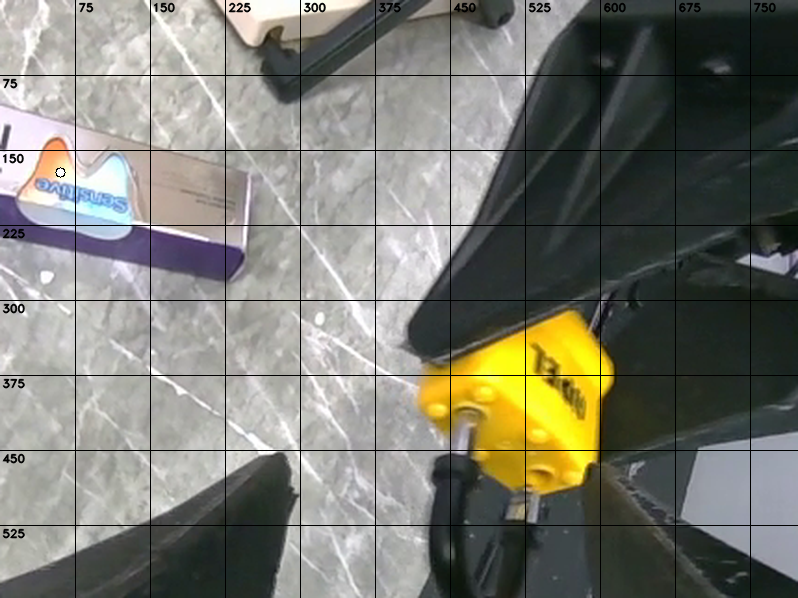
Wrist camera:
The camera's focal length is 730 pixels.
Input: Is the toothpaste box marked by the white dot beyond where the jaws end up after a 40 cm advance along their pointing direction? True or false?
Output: False
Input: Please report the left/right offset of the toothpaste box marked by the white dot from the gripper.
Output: 18.8 cm to the left
